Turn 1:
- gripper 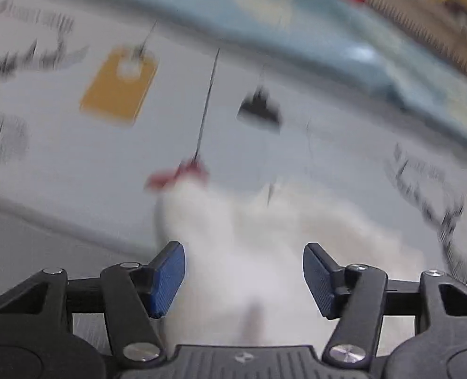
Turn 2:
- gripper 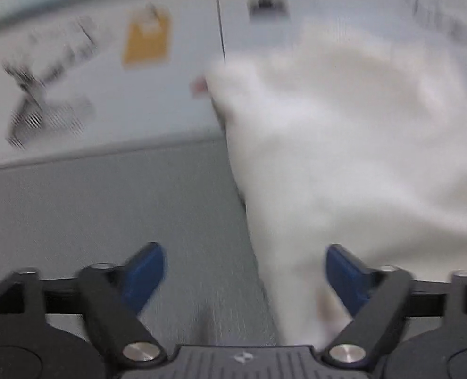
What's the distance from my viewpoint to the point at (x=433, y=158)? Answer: 24.1 cm
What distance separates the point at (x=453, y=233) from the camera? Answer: 20.9 cm
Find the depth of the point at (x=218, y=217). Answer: 28.6 cm
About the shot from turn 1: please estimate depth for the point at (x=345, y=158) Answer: 43.4 cm
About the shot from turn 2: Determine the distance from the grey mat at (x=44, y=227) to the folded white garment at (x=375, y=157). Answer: 28.8 cm
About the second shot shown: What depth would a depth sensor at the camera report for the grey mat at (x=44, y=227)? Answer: 29.2 cm
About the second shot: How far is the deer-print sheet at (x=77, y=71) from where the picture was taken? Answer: 40.9 cm
